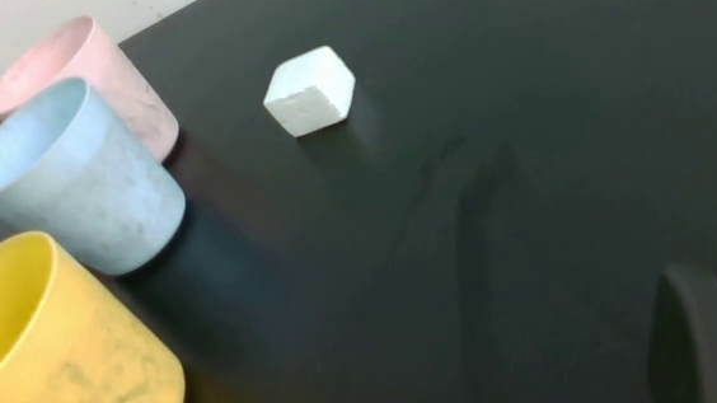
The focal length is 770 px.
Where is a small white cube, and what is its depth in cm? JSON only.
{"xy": [309, 97], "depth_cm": 38.6}
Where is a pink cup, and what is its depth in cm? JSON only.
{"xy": [94, 60], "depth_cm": 42.3}
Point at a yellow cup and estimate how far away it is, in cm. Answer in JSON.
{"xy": [74, 346], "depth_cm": 27.6}
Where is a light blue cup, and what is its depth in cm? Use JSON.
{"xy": [80, 179], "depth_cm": 35.6}
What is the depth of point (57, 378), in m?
0.271
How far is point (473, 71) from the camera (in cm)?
36.7
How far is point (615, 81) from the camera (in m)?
0.313
